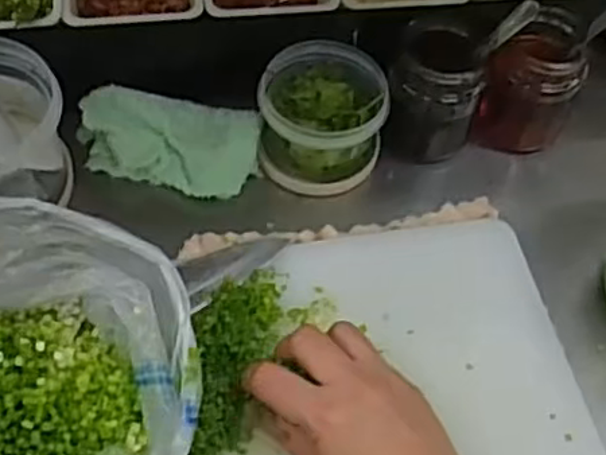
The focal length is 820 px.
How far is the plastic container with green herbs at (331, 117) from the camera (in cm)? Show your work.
Endpoints: (323, 39), (323, 196)
Physical size ≈ 10.6 cm
Size in the image = 196 - 39 = 157 px
Distance from the camera = focal length · physical size / size in the image = 820 · 10.6 / 157 = 55.4 cm
